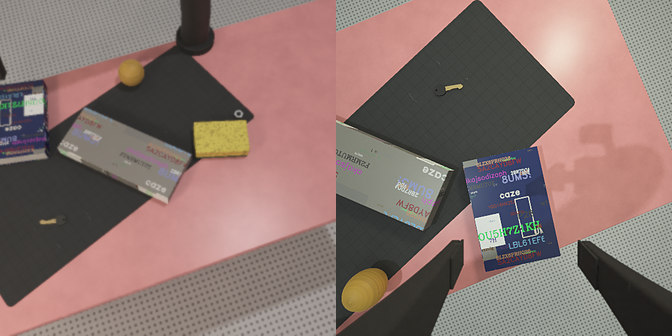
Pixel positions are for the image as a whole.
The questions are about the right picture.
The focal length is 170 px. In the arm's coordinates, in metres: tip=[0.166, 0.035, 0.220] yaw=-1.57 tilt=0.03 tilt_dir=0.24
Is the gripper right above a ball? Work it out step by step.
Ball: at (364, 290)
Where the gripper would land: (513, 205)
Error right in the image ~ -0.218 m
Error up in the image ~ -0.123 m
Image right, in the arm's axes = (cos(yaw), sin(yaw)) = (cos(-1.57), sin(-1.57)) = (0.001, -1.000)
Image up, in the arm's axes = (-sin(yaw), cos(yaw)) = (1.000, 0.001)
Move = error right * image right + error up * image up = -0.218 * (0.001, -1.000) + (-0.123) * (1.000, 0.001) = (-0.123, 0.218) m
Target = tip + move = (0.166, 0.035) + (-0.123, 0.218) = (0.043, 0.253) m
Distance to move = sqrt((-0.123)**2 + 0.218**2) = 0.250 m
Lined up (within 0.02 m)? 0.250 >= 0.02, so no
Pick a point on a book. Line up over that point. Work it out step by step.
Book: at (511, 209)
Where the gripper would land: (513, 205)
Error right in the image ~ -0.003 m
Error up in the image ~ -0.006 m
Image right, in the arm's axes = (cos(yaw), sin(yaw)) = (cos(-1.57), sin(-1.57)) = (0.001, -1.000)
Image up, in the arm's axes = (-sin(yaw), cos(yaw)) = (1.000, 0.001)
Move = error right * image right + error up * image up = -0.003 * (0.001, -1.000) + (-0.006) * (1.000, 0.001) = (-0.006, 0.003) m
Target = tip + move = (0.166, 0.035) + (-0.006, 0.003) = (0.160, 0.038) m
Distance to move = sqrt((-0.006)**2 + 0.003**2) = 0.007 m
Lined up before moving (within 0.02 m)? 0.007 < 0.02, so yes
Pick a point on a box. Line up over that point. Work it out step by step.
Box: at (368, 170)
Where the gripper would land: (513, 205)
Error right in the image ~ -0.234 m
Error up in the image ~ 0.053 m
Image right, in the arm's axes = (cos(yaw), sin(yaw)) = (cos(-1.57), sin(-1.57)) = (0.001, -1.000)
Image up, in the arm's axes = (-sin(yaw), cos(yaw)) = (1.000, 0.001)
Move = error right * image right + error up * image up = -0.234 * (0.001, -1.000) + 0.053 * (1.000, 0.001) = (0.053, 0.234) m
Target = tip + move = (0.166, 0.035) + (0.053, 0.234) = (0.219, 0.269) m
Distance to move = sqrt(0.053**2 + 0.234**2) = 0.240 m
Lined up before moving (within 0.02 m)? 0.240 >= 0.02, so no
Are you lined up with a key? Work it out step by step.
Key: at (444, 89)
Where the gripper would land: (513, 205)
Error right in the image ~ -0.122 m
Error up in the image ~ 0.197 m
Image right, in the arm's axes = (cos(yaw), sin(yaw)) = (cos(-1.57), sin(-1.57)) = (0.001, -1.000)
Image up, in the arm's axes = (-sin(yaw), cos(yaw)) = (1.000, 0.001)
Move = error right * image right + error up * image up = -0.122 * (0.001, -1.000) + 0.197 * (1.000, 0.001) = (0.197, 0.122) m
Target = tip + move = (0.166, 0.035) + (0.197, 0.122) = (0.363, 0.157) m
Distance to move = sqrt(0.197**2 + 0.122**2) = 0.232 m
Lined up (within 0.02 m)? 0.232 >= 0.02, so no
